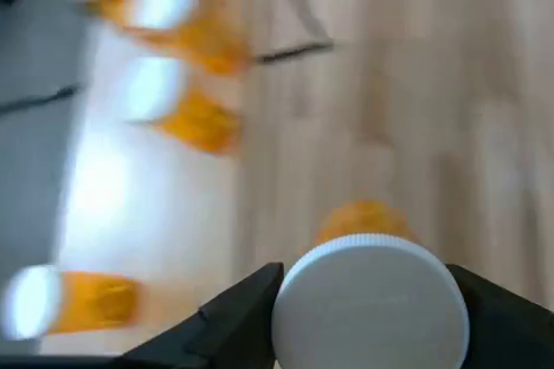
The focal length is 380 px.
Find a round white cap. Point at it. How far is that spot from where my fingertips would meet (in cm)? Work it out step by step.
Where the fingertips would meet: pixel (369, 282), depth ~ 11.0 cm
Round white cap: pixel (156, 76), depth ~ 22.8 cm
Ahead = object depth - fingertip depth = 22.8 - 11.0 = 11.8 cm
Right of the fingertips ~ -11.6 cm
Down from the fingertips ~ -10.3 cm
Total distance = sqrt(ahead**2 + right**2 + down**2) = sqrt(11.8**2 + (-11.6)**2 + (-10.3)**2) = 19.5 cm
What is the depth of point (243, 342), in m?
0.07
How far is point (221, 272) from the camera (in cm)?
39.7
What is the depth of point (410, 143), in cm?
37.9
